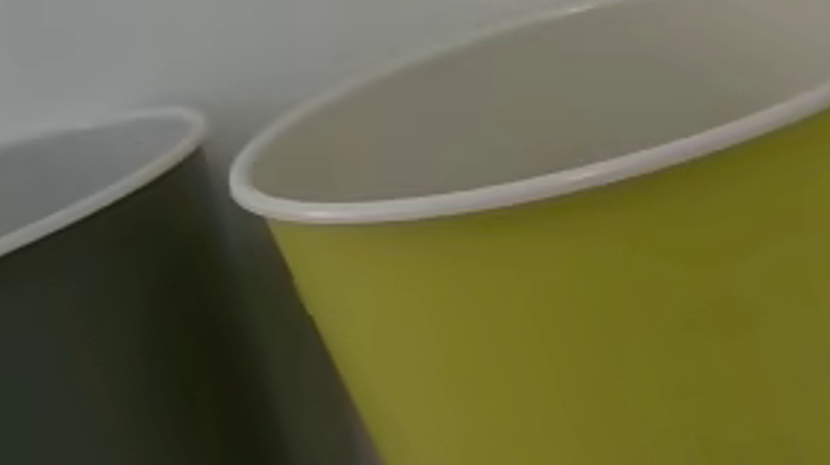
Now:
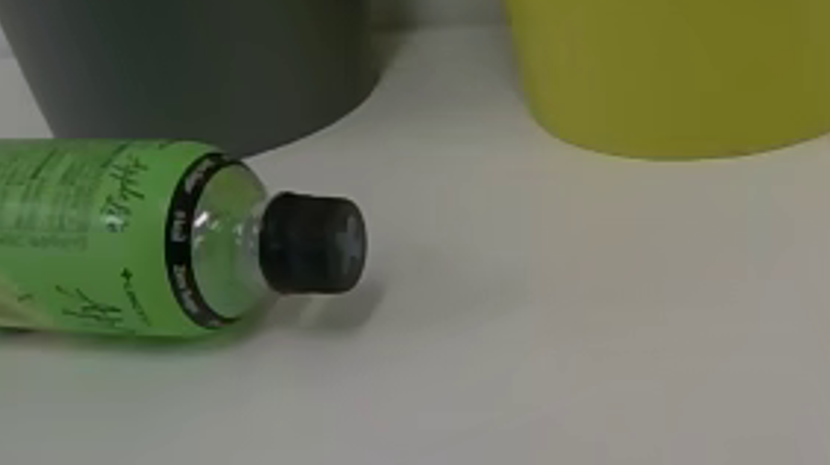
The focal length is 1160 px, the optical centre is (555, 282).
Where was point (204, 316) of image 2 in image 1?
out of view
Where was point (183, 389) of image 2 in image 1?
out of view
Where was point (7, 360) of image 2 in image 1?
out of view
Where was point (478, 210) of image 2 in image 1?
out of view
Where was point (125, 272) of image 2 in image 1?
out of view
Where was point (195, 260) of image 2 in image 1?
out of view
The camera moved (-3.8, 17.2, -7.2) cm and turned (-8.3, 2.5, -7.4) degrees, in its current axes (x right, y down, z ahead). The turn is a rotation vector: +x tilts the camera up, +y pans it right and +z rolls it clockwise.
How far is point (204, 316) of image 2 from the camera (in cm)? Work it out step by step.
In image 1: out of view, so can't triangulate
Depth by eye ≈ 35.8 cm
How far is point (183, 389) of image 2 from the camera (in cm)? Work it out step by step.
In image 1: out of view, so can't triangulate
Depth by eye ≈ 35.7 cm
